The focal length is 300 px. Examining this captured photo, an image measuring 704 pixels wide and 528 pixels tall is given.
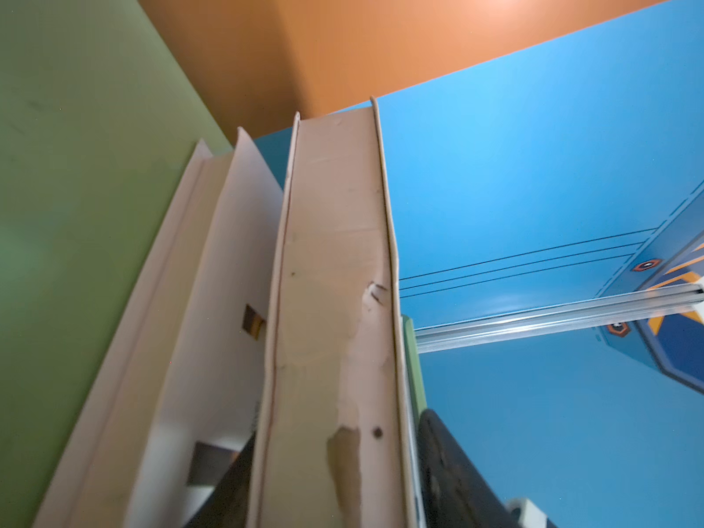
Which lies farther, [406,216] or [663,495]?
[663,495]

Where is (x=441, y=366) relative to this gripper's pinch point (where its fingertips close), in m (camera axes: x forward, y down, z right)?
(0.619, 0.180, 0.215)

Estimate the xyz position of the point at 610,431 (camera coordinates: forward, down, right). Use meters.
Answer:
(0.574, 0.301, 0.499)

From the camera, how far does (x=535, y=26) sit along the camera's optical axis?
213 mm

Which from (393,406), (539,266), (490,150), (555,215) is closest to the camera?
(393,406)

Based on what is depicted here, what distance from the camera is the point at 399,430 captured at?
6.3 cm

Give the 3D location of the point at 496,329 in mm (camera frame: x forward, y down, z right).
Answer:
(690, 143, 335)

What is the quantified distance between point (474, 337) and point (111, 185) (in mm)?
730

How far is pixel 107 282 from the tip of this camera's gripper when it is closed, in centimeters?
9.3

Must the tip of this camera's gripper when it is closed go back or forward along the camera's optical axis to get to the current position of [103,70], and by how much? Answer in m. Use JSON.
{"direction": "forward", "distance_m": 0.019}

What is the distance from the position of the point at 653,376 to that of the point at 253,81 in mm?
843

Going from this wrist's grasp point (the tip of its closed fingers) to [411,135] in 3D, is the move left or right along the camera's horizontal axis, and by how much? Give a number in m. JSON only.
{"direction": "right", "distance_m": 0.057}

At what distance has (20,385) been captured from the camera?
7.5 cm

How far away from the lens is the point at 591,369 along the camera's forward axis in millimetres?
627

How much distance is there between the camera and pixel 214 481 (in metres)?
0.10

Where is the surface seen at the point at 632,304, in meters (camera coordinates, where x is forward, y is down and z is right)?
(0.635, 0.081, 0.602)

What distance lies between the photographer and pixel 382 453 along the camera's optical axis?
0.200 ft

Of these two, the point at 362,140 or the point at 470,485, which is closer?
the point at 470,485

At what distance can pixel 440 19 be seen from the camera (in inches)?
8.07

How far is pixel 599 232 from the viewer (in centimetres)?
44.3

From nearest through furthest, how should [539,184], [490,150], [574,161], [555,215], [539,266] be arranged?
[490,150] < [574,161] < [539,184] < [555,215] < [539,266]

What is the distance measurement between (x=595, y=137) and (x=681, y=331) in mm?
593

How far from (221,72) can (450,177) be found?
0.24 metres

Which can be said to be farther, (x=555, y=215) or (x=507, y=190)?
(x=555, y=215)

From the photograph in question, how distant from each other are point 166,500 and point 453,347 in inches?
28.21

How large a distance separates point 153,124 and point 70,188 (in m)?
0.05

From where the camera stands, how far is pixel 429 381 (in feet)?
2.32
